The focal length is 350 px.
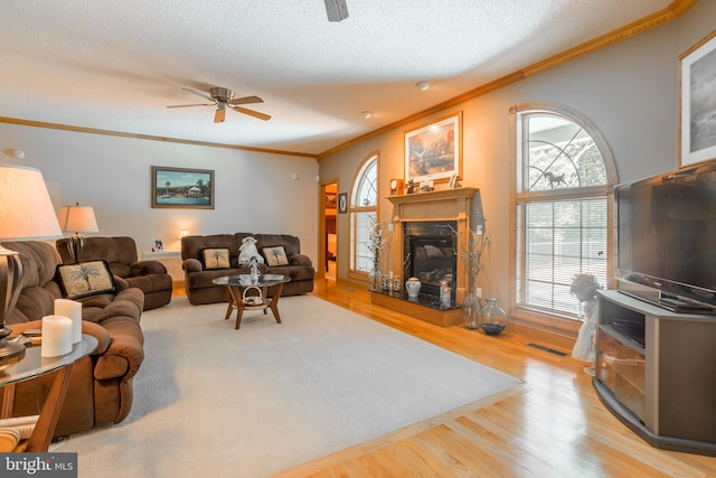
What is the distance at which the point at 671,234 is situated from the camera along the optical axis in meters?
2.06

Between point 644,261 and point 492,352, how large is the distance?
143 centimetres

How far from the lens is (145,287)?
15.3ft

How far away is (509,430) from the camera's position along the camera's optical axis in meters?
1.98

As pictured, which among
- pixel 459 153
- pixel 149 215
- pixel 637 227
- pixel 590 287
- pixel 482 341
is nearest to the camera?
pixel 637 227

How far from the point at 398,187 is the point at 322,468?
4.20 metres

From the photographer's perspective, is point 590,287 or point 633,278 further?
point 590,287

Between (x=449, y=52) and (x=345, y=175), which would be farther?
(x=345, y=175)

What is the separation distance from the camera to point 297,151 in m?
7.67

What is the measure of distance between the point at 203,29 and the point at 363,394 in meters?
3.12

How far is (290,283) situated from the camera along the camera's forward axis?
5.70 meters

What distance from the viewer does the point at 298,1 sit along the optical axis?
2553mm

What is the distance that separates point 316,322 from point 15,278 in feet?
10.2

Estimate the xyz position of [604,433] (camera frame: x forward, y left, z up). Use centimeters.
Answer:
(196, -136, -107)

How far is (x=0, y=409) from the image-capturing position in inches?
66.8

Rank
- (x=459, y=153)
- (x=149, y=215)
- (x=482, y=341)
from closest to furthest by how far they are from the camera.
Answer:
(x=482, y=341) → (x=459, y=153) → (x=149, y=215)

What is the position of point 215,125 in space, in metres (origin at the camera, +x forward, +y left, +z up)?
(5.71, 2.30, 1.82)

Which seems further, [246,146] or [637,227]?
[246,146]

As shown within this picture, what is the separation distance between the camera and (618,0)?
2551 mm

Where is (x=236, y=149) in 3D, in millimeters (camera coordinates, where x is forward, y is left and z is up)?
(7191, 2460, 1814)

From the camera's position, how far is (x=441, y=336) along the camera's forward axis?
3727 millimetres

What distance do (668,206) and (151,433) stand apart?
320 centimetres

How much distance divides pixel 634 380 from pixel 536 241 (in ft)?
5.95
